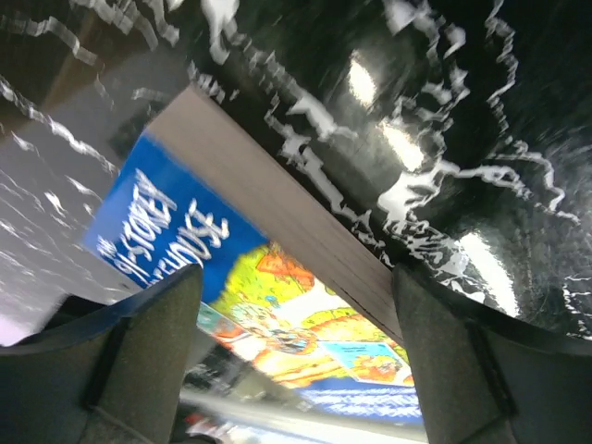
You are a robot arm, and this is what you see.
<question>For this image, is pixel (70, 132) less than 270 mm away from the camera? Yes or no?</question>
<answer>yes</answer>
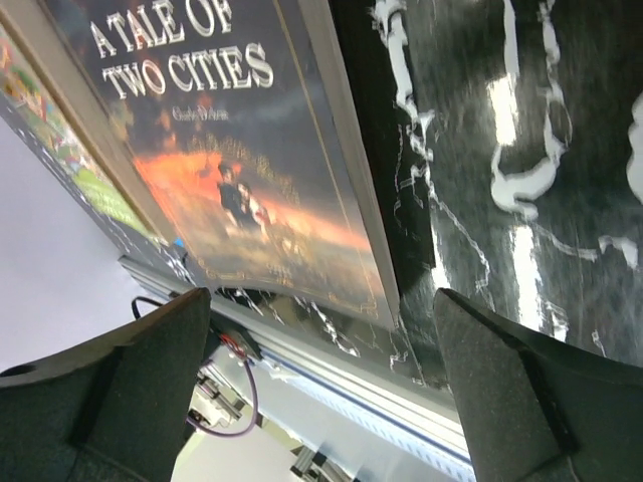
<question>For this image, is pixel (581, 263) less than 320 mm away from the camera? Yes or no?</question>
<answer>yes</answer>
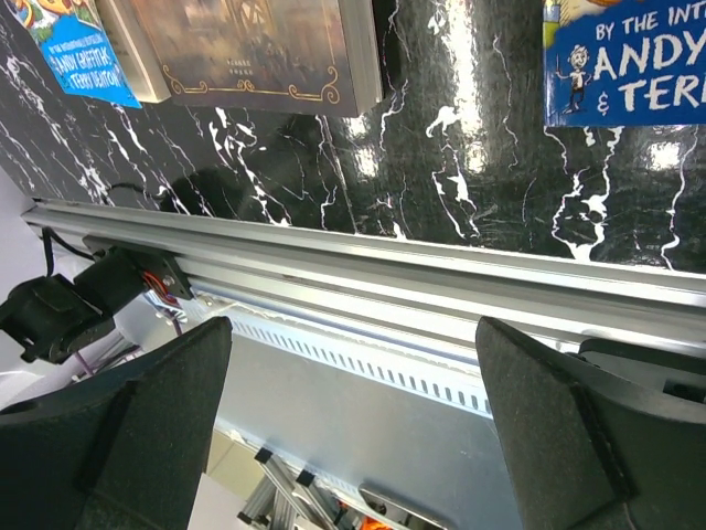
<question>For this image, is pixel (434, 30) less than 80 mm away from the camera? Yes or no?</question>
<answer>no</answer>
